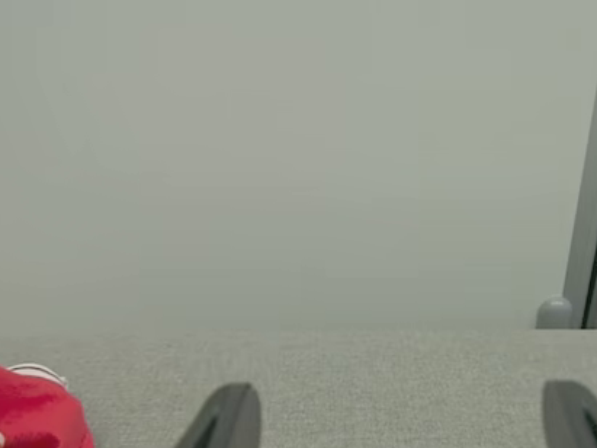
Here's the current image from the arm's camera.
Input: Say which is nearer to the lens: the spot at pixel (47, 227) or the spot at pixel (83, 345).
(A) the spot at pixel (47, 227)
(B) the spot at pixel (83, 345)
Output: (B) the spot at pixel (83, 345)
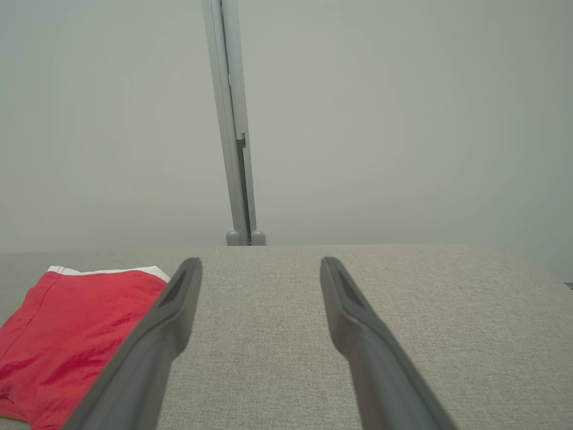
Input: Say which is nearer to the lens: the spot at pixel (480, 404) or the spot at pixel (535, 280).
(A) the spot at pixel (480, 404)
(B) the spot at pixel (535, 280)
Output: (A) the spot at pixel (480, 404)
